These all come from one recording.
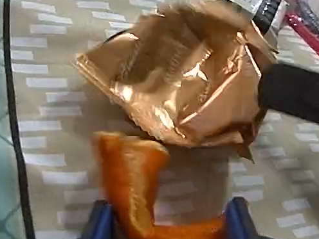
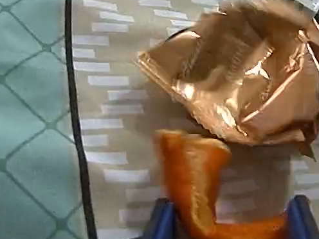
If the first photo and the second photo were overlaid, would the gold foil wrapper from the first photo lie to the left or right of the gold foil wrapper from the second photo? left
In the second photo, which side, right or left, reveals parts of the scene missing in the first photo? left
